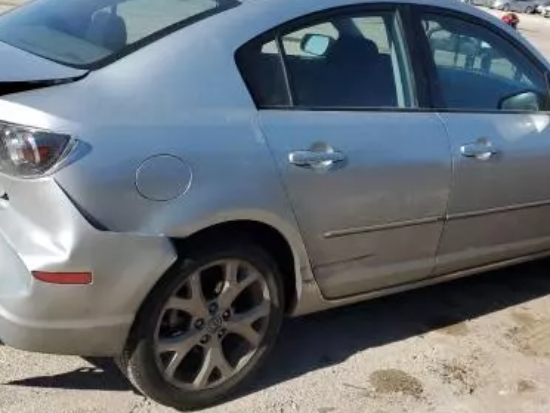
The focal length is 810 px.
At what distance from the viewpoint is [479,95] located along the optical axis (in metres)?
4.06

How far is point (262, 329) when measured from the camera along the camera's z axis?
10.9 feet

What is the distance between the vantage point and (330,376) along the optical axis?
3594 mm

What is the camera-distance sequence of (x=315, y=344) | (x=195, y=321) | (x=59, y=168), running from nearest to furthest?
(x=59, y=168), (x=195, y=321), (x=315, y=344)

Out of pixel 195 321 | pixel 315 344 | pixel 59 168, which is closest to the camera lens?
pixel 59 168

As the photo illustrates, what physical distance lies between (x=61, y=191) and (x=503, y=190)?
2.28 m

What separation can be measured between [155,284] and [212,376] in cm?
55

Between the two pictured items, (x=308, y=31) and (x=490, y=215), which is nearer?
(x=308, y=31)

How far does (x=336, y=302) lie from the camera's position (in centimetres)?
358

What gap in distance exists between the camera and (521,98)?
4188 millimetres

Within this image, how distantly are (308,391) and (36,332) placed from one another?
1.23 meters

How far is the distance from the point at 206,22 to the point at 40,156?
900 millimetres

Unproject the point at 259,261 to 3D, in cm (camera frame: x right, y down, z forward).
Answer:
(-6, 21, 317)

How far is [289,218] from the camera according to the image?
3157mm

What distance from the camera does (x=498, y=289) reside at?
4807 millimetres

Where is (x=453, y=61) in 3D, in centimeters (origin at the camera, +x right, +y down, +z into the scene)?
(88, -71, 396)

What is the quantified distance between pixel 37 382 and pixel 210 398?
0.70 m

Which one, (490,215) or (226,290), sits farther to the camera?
(490,215)

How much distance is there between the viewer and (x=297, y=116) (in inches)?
127

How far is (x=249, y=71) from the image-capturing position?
123 inches

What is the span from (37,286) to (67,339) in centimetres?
24

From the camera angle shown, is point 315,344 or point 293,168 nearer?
point 293,168

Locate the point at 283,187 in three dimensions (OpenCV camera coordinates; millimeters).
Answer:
(31, -75, 3104)
